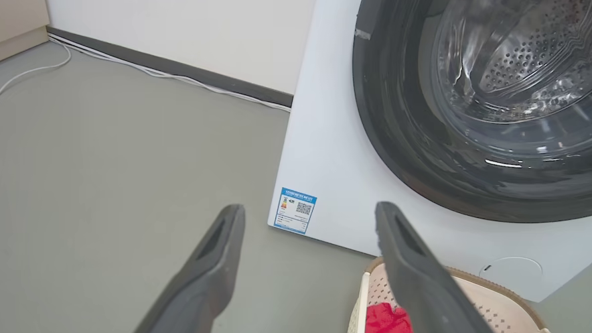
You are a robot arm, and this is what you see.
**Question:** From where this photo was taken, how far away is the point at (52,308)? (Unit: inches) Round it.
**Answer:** Depth: 20 in.

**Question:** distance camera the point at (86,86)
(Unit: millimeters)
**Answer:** Somewhere near 972 mm.

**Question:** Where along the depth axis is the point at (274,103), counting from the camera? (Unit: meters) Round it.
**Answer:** Maybe 1.09 m.

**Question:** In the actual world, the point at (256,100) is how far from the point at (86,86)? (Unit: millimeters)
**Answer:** Roughly 488 mm.

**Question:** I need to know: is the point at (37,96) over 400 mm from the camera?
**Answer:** Yep

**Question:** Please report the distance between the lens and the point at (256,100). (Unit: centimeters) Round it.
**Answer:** 110 cm.

